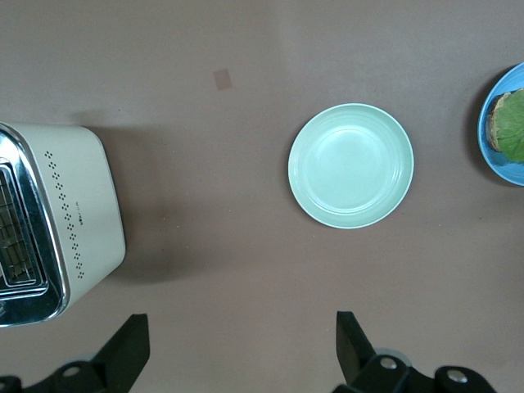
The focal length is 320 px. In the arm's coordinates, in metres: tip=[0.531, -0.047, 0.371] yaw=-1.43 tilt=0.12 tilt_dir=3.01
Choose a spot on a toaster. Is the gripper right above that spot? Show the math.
Toaster: at (57, 216)
Going straight down, the gripper lands at: (265, 191)
Error right in the picture ≈ -0.246 m
Error up in the picture ≈ 0.002 m
Picture right, in the arm's axes = (cos(yaw), sin(yaw)) = (cos(-1.43), sin(-1.43)) = (0.140, -0.990)
Picture up, in the arm's axes = (-sin(yaw), cos(yaw)) = (0.990, 0.140)
Move = error right · picture right + error up · picture up = -0.246 · (0.140, -0.990) + 0.002 · (0.990, 0.140) = (-0.032, 0.244) m
New position = tip + move = (0.531, -0.047) + (-0.032, 0.244) = (0.499, 0.197) m
Distance to move = √((-0.032)² + 0.244²) = 0.246 m
Lined up (within 0.02 m)? 0.246 ≥ 0.02, so no
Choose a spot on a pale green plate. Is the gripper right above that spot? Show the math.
Pale green plate: at (350, 166)
Going straight down, the gripper lands at: (265, 191)
Error right in the picture ≈ 0.141 m
Error up in the picture ≈ 0.040 m
Picture right, in the arm's axes = (cos(yaw), sin(yaw)) = (cos(-1.43), sin(-1.43)) = (0.140, -0.990)
Picture up, in the arm's axes = (-sin(yaw), cos(yaw)) = (0.990, 0.140)
Move = error right · picture right + error up · picture up = 0.141 · (0.140, -0.990) + 0.040 · (0.990, 0.140) = (0.059, -0.134) m
New position = tip + move = (0.531, -0.047) + (0.059, -0.134) = (0.590, -0.181) m
Distance to move = √(0.059² + (-0.134)²) = 0.146 m
Lined up (within 0.02 m)? 0.146 ≥ 0.02, so no
